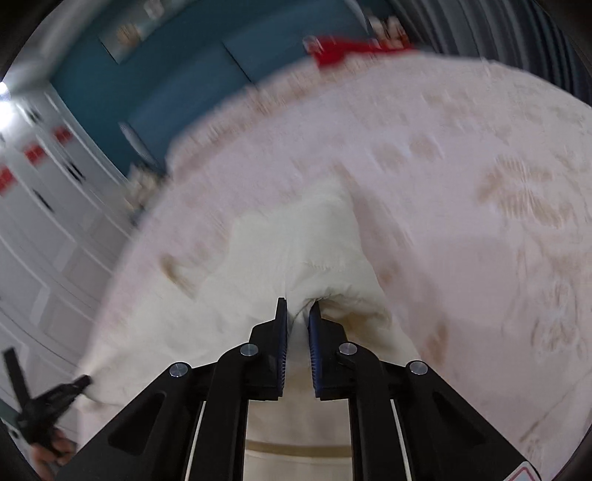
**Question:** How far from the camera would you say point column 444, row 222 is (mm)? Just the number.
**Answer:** 197

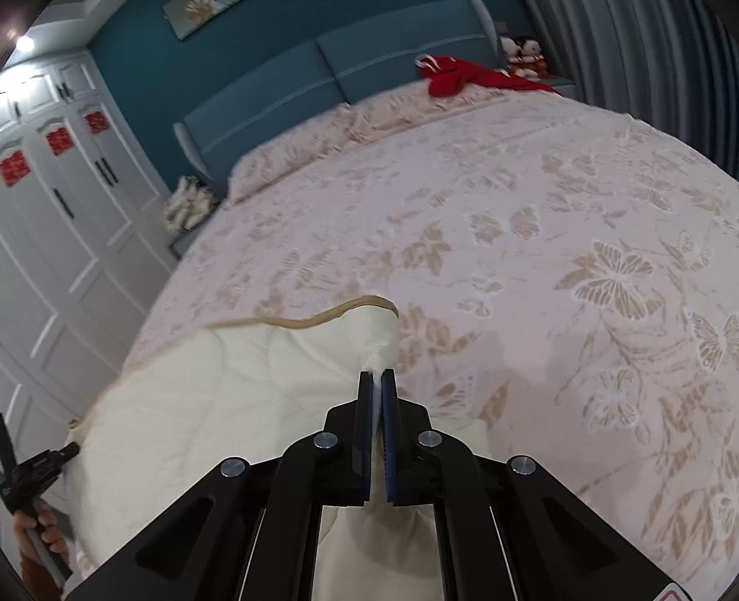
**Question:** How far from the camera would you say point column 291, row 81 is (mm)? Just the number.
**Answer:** 1283

